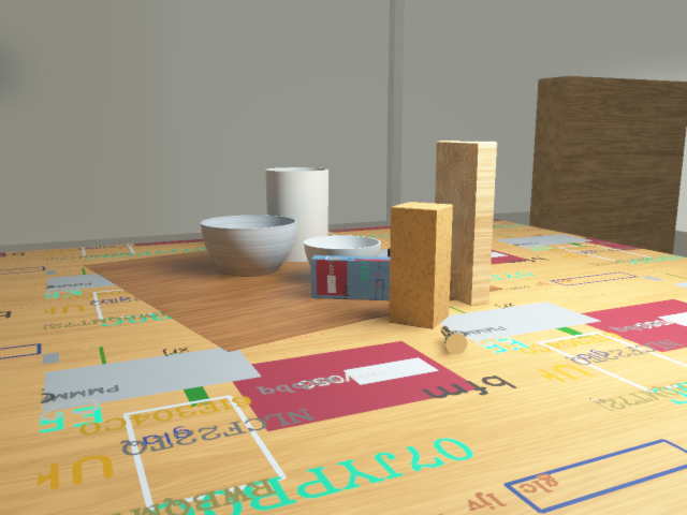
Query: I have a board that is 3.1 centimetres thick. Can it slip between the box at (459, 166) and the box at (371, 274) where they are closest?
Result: Yes
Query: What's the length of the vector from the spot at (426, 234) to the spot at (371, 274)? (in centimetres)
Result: 12.5
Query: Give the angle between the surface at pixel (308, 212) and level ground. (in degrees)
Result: 89
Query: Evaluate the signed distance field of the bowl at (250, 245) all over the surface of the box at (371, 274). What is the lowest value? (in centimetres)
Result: 9.1
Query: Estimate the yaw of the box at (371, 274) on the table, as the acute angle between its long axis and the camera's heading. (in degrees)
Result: 84
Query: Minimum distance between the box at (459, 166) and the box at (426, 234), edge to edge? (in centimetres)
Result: 4.9
